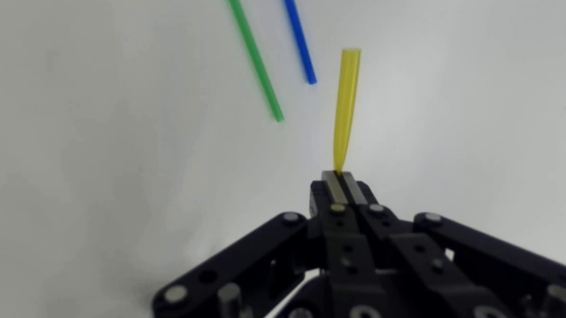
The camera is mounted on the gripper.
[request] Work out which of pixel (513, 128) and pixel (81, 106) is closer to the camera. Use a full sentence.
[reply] In the depth comparison of pixel (513, 128) and pixel (81, 106), the closer one is pixel (81, 106).
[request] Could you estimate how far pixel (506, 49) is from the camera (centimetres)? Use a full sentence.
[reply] Seen from the camera, pixel (506, 49) lies at a depth of 38.9 centimetres.
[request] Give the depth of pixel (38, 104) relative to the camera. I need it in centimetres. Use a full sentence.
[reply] Seen from the camera, pixel (38, 104) lies at a depth of 26.2 centimetres.
